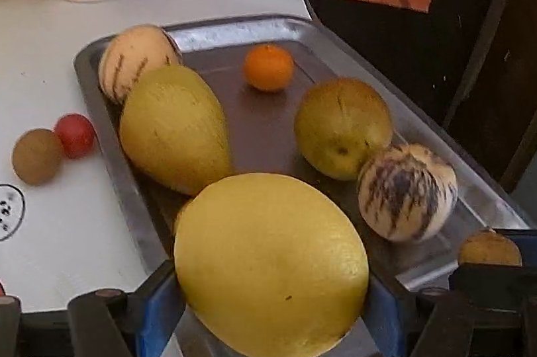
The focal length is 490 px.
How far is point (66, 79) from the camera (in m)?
0.312
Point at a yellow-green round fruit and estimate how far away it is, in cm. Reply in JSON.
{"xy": [343, 127], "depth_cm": 24.6}
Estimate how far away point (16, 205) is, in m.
0.214
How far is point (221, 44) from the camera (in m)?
0.374
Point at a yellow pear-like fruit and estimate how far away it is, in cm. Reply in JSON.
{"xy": [175, 137], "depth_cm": 22.1}
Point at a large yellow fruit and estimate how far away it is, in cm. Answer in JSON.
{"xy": [271, 267], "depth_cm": 11.8}
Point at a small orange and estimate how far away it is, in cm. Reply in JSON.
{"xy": [269, 67], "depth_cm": 31.9}
